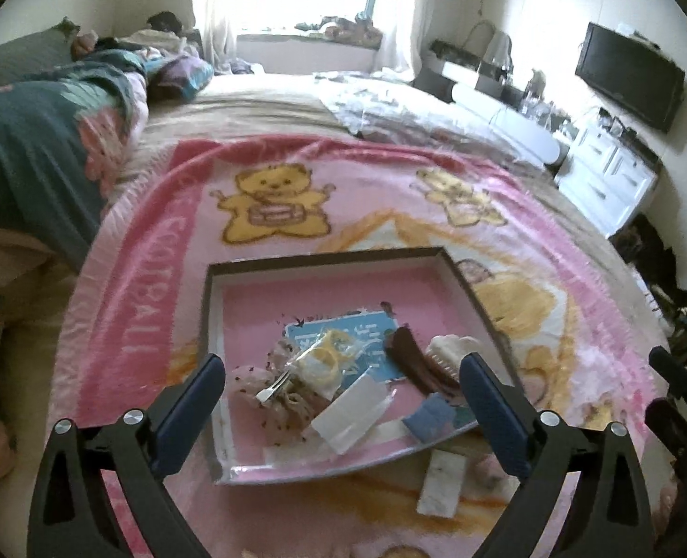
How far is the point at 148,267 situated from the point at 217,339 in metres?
0.15

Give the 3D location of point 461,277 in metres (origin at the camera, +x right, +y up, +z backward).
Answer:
(0.150, 0.002, -0.348)

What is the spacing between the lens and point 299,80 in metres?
1.16

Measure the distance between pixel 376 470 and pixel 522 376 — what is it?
0.727ft

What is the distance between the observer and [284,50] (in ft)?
6.30

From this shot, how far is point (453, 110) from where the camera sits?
1.22 meters

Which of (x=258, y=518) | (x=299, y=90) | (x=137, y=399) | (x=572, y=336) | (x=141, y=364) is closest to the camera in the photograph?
(x=258, y=518)

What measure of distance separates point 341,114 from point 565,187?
1.41 metres

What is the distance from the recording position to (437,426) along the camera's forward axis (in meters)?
0.23

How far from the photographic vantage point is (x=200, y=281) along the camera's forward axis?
0.32 meters

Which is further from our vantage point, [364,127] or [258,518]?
[364,127]

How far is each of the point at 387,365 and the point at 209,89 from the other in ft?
4.19

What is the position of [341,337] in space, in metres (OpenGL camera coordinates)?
(-0.002, -0.058, -0.283)

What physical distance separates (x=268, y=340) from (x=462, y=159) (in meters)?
0.71

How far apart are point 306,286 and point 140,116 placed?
2.053 ft

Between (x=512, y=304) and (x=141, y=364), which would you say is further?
(x=512, y=304)

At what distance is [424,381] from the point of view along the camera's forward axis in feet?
0.90

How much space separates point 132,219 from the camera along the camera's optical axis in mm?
350

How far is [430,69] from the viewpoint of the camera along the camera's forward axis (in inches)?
81.89

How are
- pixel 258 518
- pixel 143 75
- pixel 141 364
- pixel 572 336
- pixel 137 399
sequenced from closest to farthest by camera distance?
1. pixel 258 518
2. pixel 137 399
3. pixel 141 364
4. pixel 572 336
5. pixel 143 75

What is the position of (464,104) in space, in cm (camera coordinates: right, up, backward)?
(96.6, 138.5, -185.6)

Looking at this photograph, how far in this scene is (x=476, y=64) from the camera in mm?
1940

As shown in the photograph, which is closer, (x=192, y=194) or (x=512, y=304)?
(x=512, y=304)
